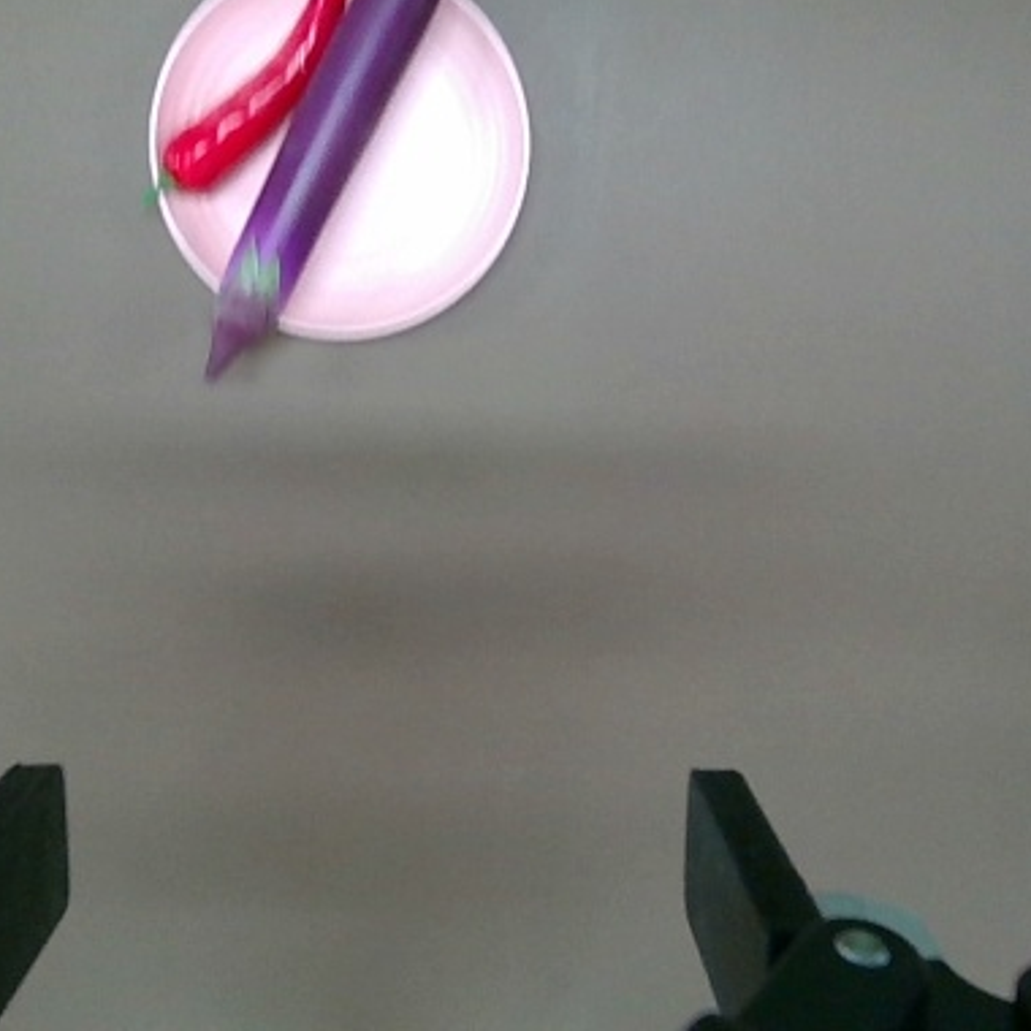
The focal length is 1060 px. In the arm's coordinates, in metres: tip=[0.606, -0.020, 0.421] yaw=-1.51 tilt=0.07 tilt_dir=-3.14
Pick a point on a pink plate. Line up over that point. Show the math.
Pink plate: pixel (419, 229)
Going straight down, the gripper lands at: (432, 381)
Error right in the picture ≈ -0.006 m
Error up in the picture ≈ 0.085 m
Picture right, in the arm's axes = (cos(yaw), sin(yaw)) = (cos(-1.51), sin(-1.51)) = (0.061, -0.998)
Picture up, in the arm's axes = (-sin(yaw), cos(yaw)) = (0.998, 0.061)
Move = error right * picture right + error up * picture up = -0.006 * (0.061, -0.998) + 0.085 * (0.998, 0.061) = (0.084, 0.011) m
New position = tip + move = (0.606, -0.020) + (0.084, 0.011) = (0.690, -0.009) m
Length of the move = sqrt(0.084^2 + 0.011^2) = 0.085 m
Lined up before moving (within 0.02 m)? 0.085 >= 0.02, so no
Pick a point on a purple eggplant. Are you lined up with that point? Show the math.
Purple eggplant: pixel (389, 14)
Going straight down, the gripper lands at: (432, 381)
Error right in the picture ≈ -0.016 m
Error up in the picture ≈ 0.190 m
Picture right, in the arm's axes = (cos(yaw), sin(yaw)) = (cos(-1.51), sin(-1.51)) = (0.061, -0.998)
Picture up, in the arm's axes = (-sin(yaw), cos(yaw)) = (0.998, 0.061)
Move = error right * picture right + error up * picture up = -0.016 * (0.061, -0.998) + 0.190 * (0.998, 0.061) = (0.189, 0.028) m
New position = tip + move = (0.606, -0.020) + (0.189, 0.028) = (0.795, 0.008) m
Length of the move = sqrt(0.189^2 + 0.028^2) = 0.191 m
Lined up (within 0.02 m)? 0.191 >= 0.02, so no
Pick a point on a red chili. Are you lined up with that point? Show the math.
Red chili: pixel (202, 156)
Going straight down, the gripper lands at: (432, 381)
Error right in the picture ≈ -0.116 m
Error up in the picture ≈ 0.124 m
Picture right, in the arm's axes = (cos(yaw), sin(yaw)) = (cos(-1.51), sin(-1.51)) = (0.061, -0.998)
Picture up, in the arm's axes = (-sin(yaw), cos(yaw)) = (0.998, 0.061)
Move = error right * picture right + error up * picture up = -0.116 * (0.061, -0.998) + 0.124 * (0.998, 0.061) = (0.117, 0.123) m
New position = tip + move = (0.606, -0.020) + (0.117, 0.123) = (0.723, 0.103) m
Length of the move = sqrt(0.117^2 + 0.123^2) = 0.170 m
Lined up (within 0.02 m)? 0.170 >= 0.02, so no
